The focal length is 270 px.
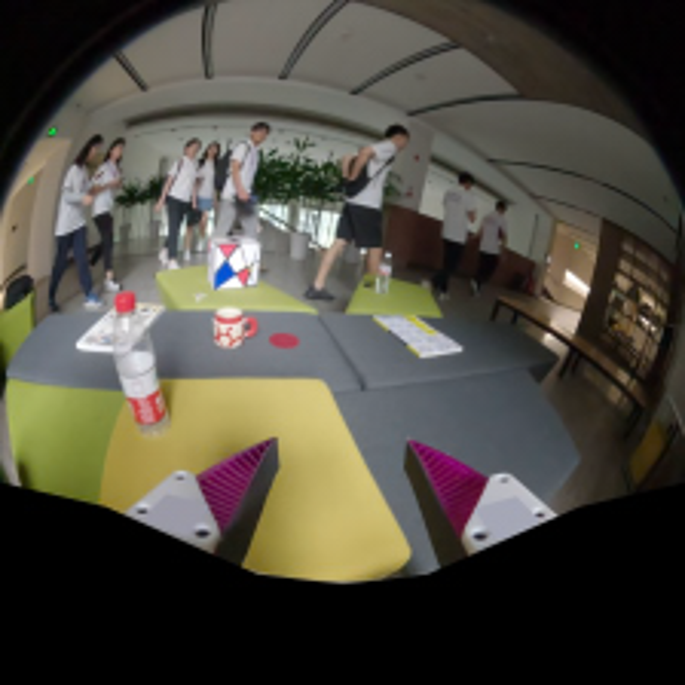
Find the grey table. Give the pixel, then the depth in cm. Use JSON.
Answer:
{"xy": [368, 383], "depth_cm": 68.1}

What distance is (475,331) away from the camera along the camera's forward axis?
4.020 feet

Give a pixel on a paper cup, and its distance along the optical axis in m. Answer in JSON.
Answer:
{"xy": [227, 328], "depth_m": 0.666}

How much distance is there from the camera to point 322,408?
1.644 ft

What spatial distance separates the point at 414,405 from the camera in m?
0.619

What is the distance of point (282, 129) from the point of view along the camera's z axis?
16.080 ft

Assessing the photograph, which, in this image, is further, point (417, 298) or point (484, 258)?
point (484, 258)

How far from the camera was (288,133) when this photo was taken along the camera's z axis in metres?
5.046

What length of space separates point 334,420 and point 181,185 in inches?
125.59

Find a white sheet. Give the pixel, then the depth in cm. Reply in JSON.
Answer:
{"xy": [420, 334], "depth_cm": 100.4}

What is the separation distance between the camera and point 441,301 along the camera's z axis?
129.70 inches

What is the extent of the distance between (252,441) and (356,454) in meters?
0.170

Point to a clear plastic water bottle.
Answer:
(136,362)

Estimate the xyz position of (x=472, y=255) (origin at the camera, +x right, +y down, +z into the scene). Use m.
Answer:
(2.976, -1.983, 5.417)

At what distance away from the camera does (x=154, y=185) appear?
396.2 centimetres

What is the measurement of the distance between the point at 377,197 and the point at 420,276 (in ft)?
8.529

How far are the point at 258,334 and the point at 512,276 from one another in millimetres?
7240

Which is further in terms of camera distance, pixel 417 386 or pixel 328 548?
pixel 417 386

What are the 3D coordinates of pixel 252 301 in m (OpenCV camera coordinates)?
(-0.364, -0.162, 1.026)

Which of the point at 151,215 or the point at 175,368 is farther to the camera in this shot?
the point at 151,215

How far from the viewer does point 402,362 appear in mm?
807
